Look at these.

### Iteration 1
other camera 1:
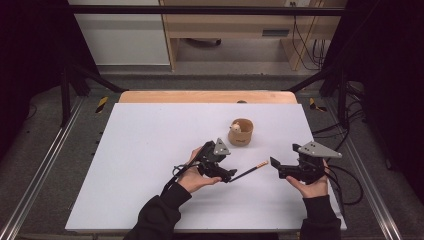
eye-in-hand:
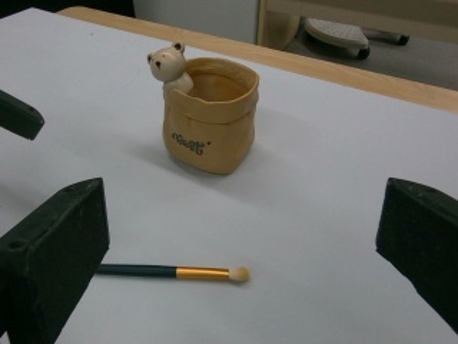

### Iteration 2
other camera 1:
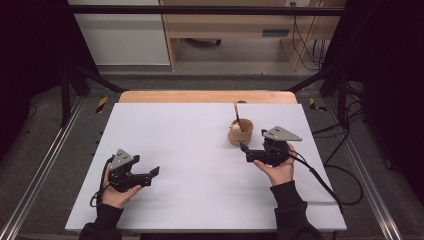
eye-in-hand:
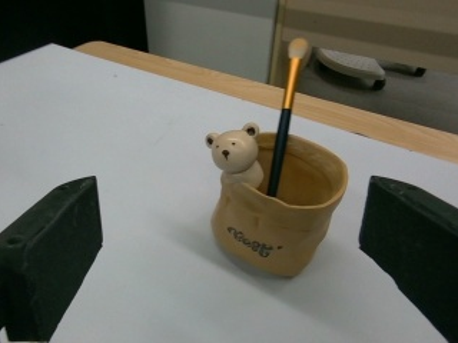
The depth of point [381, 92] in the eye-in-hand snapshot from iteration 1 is four hundred thirteen millimetres.
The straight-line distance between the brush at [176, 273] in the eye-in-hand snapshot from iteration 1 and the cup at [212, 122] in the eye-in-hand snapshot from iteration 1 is one hundred eleven millimetres.
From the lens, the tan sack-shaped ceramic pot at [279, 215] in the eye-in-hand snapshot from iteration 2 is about one hundred eighty-one millimetres away.
